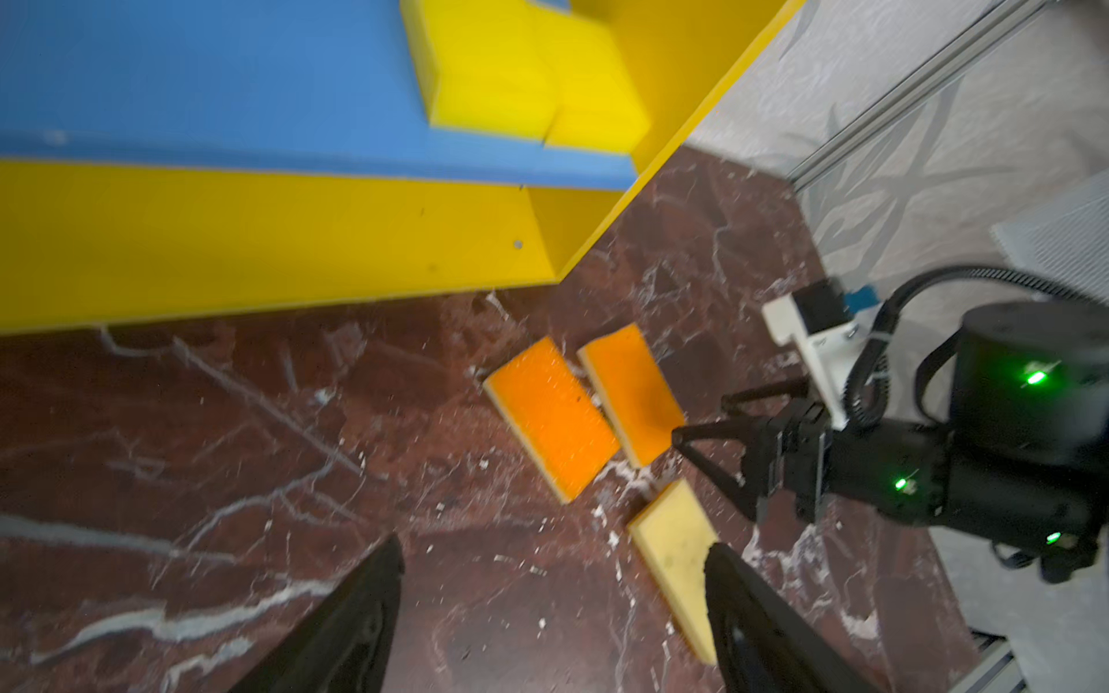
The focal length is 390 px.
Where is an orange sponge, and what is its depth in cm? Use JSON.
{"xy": [537, 393], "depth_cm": 32.2}
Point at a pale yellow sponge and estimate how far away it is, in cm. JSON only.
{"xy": [676, 537], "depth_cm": 33.1}
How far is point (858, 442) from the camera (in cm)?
25.2
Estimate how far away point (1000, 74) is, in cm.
53.8
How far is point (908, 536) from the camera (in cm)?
51.2
